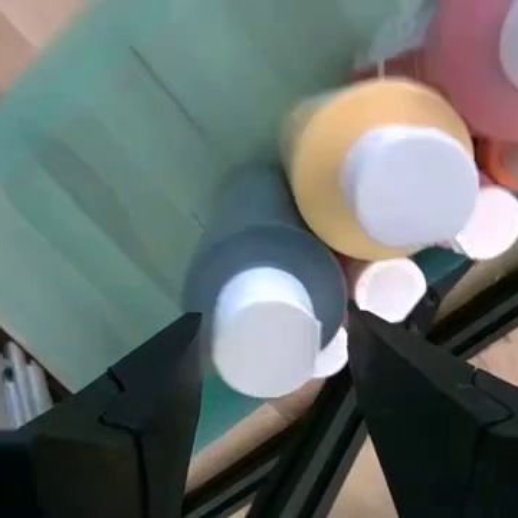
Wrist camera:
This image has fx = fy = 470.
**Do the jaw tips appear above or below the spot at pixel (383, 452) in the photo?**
In the photo, the jaw tips are above the spot at pixel (383, 452).

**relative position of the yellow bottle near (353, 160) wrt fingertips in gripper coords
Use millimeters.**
Move the gripper 15 mm to the right, 38 mm up and 15 mm forward.

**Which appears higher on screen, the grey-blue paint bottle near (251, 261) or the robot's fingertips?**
The grey-blue paint bottle near (251, 261) is higher in the image.

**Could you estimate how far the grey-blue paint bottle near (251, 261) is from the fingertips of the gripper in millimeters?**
Something like 29 mm.

